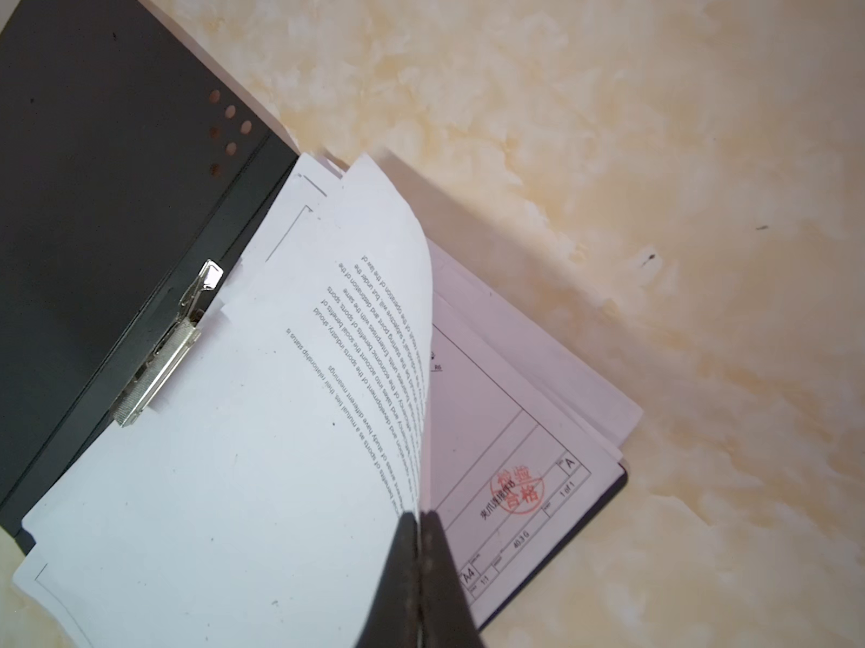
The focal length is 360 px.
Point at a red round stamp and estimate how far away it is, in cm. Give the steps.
Position in the image: (516, 489)
Edges: (490, 490), (544, 490)
Size in pixels = 544 − 490 = 54 px
Actual size ≈ 2.5 cm
Distance = focal length × actual size / size in pixels = 360 × 2.5 / 54 = 16.7 cm
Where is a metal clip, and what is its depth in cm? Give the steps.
Position in the image: (173, 347)
Edges: (120, 425), (220, 268)
Size in pixels = √((220 − 120)² + (425 − 268)²) = 186 px
Actual size ≈ 9.7 cm
Distance = focal length × actual size / size in pixels = 360 × 9.7 / 186 = 18.8 cm
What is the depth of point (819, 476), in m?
0.15
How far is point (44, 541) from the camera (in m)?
0.23
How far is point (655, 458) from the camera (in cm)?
16.8
